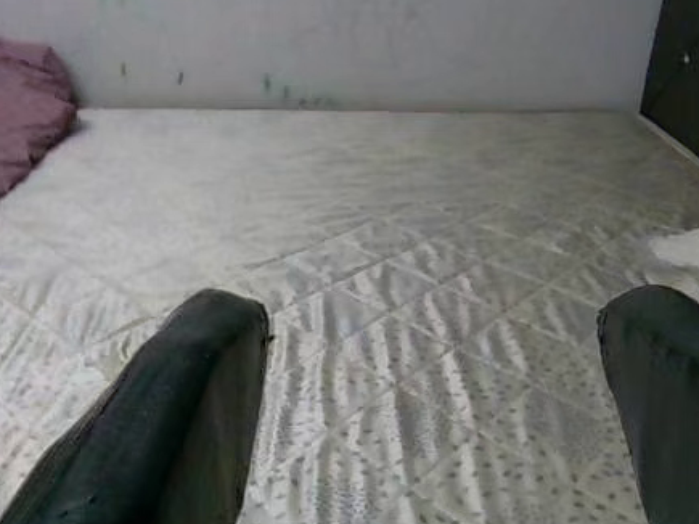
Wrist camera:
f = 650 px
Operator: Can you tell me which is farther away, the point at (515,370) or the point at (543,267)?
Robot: the point at (543,267)
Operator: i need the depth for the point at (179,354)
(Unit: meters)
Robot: 0.077 meters
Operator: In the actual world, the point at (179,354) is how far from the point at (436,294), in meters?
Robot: 0.725 meters
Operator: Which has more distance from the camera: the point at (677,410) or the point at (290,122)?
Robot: the point at (290,122)
